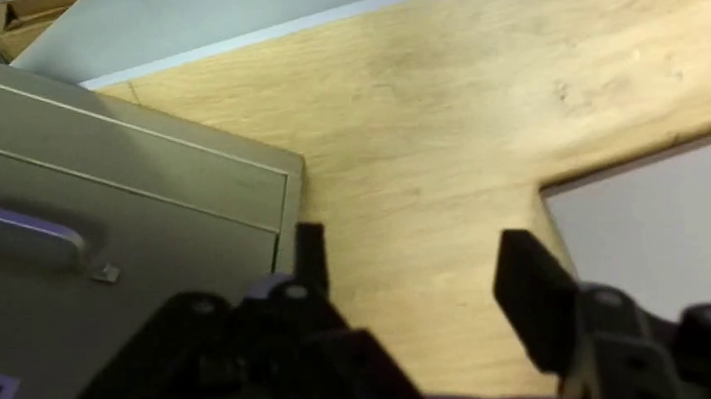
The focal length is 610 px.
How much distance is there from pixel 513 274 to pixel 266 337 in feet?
0.242

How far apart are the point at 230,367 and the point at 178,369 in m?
0.018

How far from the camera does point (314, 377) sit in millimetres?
96

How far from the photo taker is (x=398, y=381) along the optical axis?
0.092 meters

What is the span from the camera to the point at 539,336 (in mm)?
144

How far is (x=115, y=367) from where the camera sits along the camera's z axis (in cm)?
9.6

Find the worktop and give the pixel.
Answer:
(419, 158)

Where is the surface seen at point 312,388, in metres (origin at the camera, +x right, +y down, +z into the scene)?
(-0.007, 0.031, 0.098)

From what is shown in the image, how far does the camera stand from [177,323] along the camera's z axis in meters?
0.109

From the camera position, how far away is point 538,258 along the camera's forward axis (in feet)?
0.494

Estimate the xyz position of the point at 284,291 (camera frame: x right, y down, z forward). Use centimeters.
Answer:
(-1.5, 1.9, 12.3)

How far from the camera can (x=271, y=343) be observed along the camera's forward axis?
11.5cm

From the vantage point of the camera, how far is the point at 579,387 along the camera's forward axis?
0.111 m
